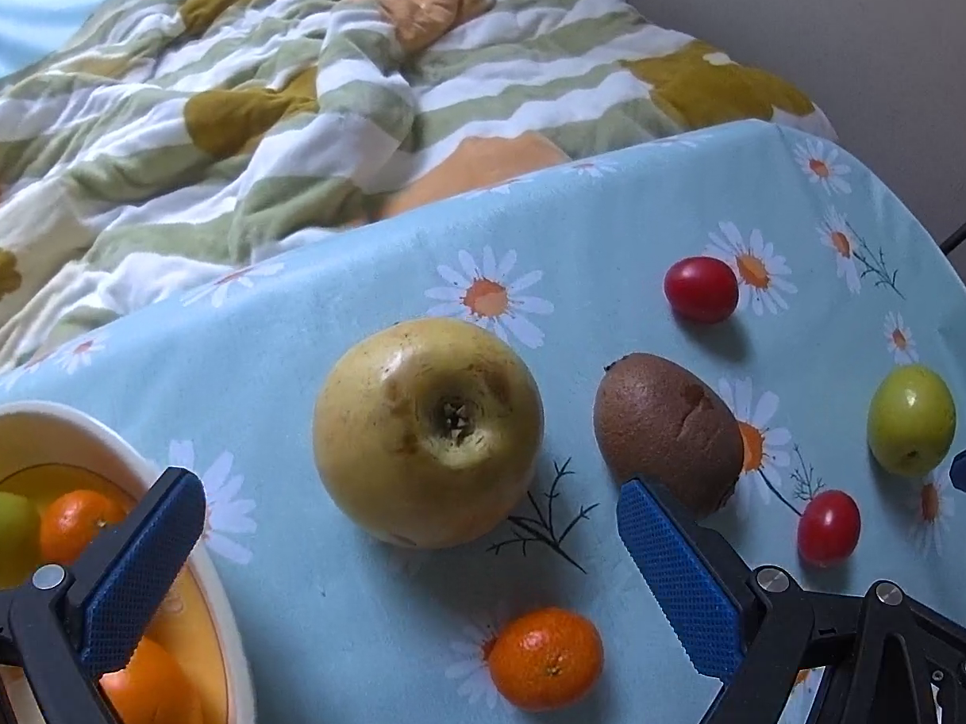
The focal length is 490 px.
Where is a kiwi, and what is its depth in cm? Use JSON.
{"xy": [667, 432], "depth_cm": 14.1}
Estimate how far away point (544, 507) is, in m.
0.164
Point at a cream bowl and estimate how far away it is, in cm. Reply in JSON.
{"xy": [21, 416], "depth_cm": 14.7}
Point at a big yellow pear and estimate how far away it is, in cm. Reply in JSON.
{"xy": [427, 432], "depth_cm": 12.2}
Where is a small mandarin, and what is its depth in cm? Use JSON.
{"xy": [544, 658], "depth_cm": 11.5}
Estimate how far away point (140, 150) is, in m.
0.486
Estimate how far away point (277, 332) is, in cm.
20.2
